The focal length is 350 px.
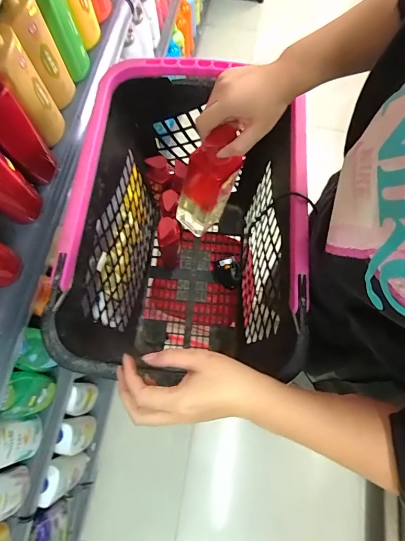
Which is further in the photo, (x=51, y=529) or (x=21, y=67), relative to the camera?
(x=51, y=529)

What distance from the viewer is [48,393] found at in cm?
82.0

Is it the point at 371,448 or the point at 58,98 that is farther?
the point at 58,98

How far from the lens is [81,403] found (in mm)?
1020

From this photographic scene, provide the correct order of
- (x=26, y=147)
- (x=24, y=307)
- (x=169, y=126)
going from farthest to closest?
(x=169, y=126), (x=24, y=307), (x=26, y=147)

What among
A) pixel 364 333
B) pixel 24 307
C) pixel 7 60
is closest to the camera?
pixel 364 333

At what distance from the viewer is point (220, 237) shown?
1015 mm

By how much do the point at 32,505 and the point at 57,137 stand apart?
0.84m

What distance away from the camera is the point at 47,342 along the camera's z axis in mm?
480

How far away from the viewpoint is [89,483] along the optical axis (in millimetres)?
1129

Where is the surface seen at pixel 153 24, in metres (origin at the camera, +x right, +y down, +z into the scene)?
(-0.165, -0.827, 1.136)

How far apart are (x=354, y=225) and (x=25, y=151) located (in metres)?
0.57

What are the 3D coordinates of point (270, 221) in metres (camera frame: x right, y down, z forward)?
(0.135, -0.098, 0.688)

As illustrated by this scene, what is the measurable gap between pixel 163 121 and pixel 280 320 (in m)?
0.49

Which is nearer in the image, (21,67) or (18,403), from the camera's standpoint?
(21,67)

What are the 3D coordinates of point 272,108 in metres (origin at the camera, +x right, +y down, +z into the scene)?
(0.086, -0.198, 0.419)

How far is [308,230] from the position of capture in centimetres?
52.2

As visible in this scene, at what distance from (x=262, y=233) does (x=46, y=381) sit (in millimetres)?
600

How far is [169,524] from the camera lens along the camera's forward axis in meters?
1.25

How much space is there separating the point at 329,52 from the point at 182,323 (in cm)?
71.4

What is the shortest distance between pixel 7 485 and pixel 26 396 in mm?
181

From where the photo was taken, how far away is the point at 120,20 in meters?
0.81

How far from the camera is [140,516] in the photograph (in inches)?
48.29
